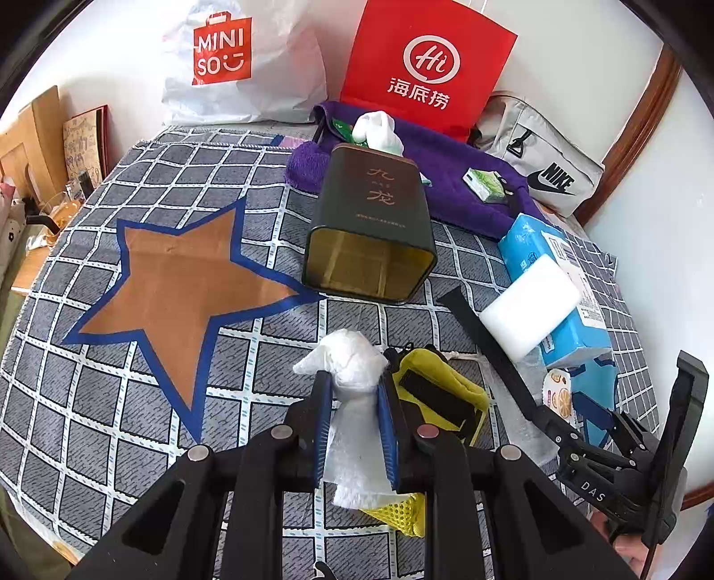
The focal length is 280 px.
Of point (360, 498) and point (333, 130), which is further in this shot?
point (333, 130)

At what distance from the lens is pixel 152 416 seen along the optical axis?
12.1 centimetres

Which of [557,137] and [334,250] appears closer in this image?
[334,250]

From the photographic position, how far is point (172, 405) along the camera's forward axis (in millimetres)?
128

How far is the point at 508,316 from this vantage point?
7.35 inches

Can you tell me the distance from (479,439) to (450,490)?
0.141 m

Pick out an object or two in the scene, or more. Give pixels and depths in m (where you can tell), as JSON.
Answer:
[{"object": "red paper bag", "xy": [424, 67]}, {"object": "dark tin", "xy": [372, 232], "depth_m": 0.151}, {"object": "white sock", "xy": [377, 130], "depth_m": 0.276}, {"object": "checked cloth", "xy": [133, 423], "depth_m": 0.114}, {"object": "crumpled white tissue", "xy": [352, 370], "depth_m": 0.117}, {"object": "small green packet", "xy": [483, 183], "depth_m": 0.323}]

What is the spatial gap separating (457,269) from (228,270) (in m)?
0.203

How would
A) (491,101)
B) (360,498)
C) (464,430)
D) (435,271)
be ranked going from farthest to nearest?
(491,101) > (435,271) > (464,430) > (360,498)

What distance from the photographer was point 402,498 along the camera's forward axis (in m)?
0.105

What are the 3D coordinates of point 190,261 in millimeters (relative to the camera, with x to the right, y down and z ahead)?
(-122, -36, 177)

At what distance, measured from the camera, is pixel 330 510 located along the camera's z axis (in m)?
0.122

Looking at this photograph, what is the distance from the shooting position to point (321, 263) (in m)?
0.171

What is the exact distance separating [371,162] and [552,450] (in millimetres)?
290

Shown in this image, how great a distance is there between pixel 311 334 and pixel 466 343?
0.399 ft

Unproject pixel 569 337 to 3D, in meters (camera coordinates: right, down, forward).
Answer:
(0.183, 0.023, 0.178)

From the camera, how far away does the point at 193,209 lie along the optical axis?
8.04 inches

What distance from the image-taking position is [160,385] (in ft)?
0.430
